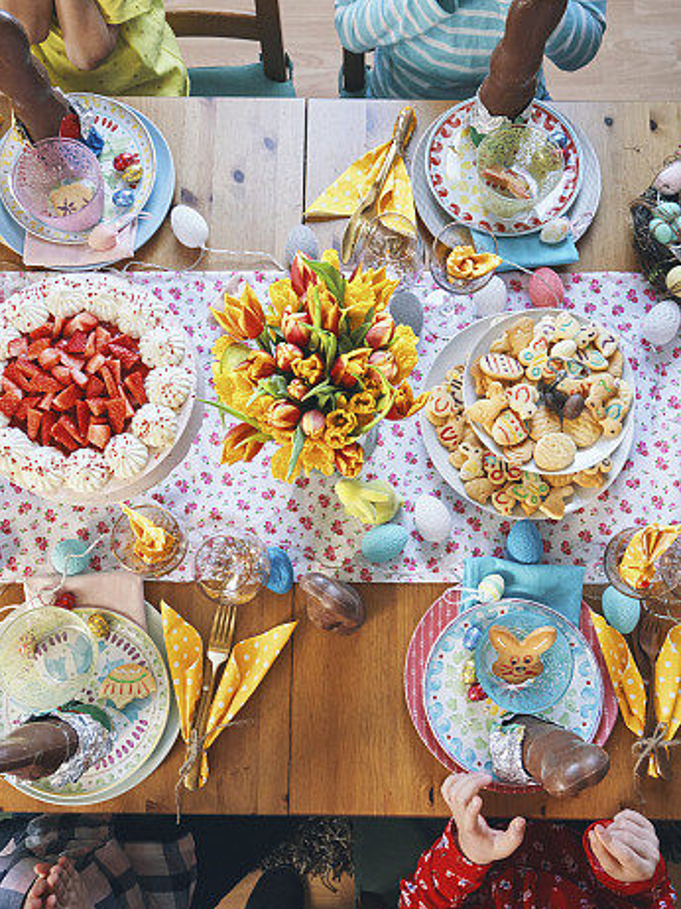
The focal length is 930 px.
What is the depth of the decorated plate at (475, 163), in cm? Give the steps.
Edge pixels: (421, 166), (585, 166)
Physical size ≈ 26.1 cm
Size in the image = 585 − 421 = 164 px
Depth = focal length × physical size / size in the image = 930 × 26.1 / 164 = 148.0 cm
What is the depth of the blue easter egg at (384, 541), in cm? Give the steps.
Edge pixels: (360, 541), (408, 541)
Physical size ≈ 6.8 cm
Size in the image = 408 − 360 = 48 px
Depth = focal length × physical size / size in the image = 930 × 6.8 / 48 = 131.8 cm
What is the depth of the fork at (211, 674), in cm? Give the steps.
Edge pixels: (228, 605), (190, 791)
Physical size ≈ 27.4 cm
Size in the image = √((228 − 190)² + (791 − 605)²) = 190 px
Depth = focal length × physical size / size in the image = 930 × 27.4 / 190 = 134.1 cm
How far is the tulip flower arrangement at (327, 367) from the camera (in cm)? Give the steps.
Edge pixels: (330, 251), (329, 475)
Physical size ≈ 25.3 cm
Size in the image = √((330 − 329)² + (475 − 251)²) = 224 px
Depth = focal length × physical size / size in the image = 930 × 25.3 / 224 = 105.0 cm
